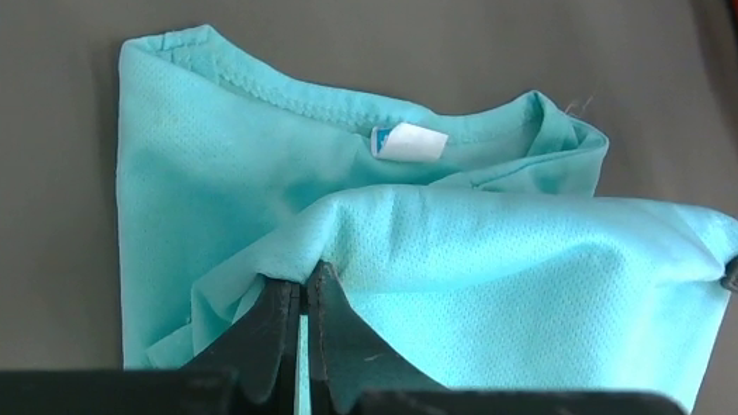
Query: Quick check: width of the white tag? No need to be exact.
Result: 15 mm
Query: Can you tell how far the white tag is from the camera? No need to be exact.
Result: 216 mm
